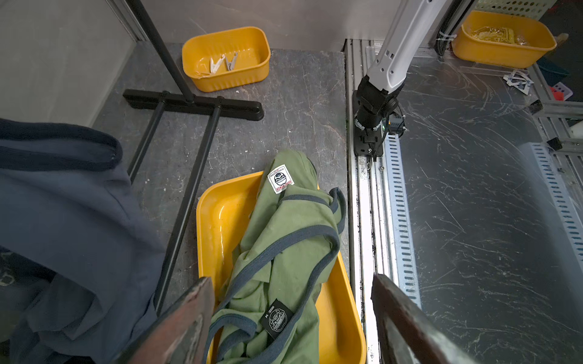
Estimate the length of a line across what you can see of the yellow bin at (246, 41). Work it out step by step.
Actual size ≈ 17.8 cm
Edges: (221, 31), (232, 87)
Size in pixels = √((232 - 221)² + (87 - 31)²) = 57 px
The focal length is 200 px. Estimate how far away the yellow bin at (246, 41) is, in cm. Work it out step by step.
Depth = focal length · actual size / size in pixels = 200 · 17.8 / 57 = 62.5 cm
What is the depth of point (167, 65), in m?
0.451
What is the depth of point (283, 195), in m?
0.372
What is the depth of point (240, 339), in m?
0.288
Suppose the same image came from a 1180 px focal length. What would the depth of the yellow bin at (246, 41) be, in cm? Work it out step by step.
Depth = focal length · actual size / size in pixels = 1180 · 17.8 / 57 = 368.5 cm
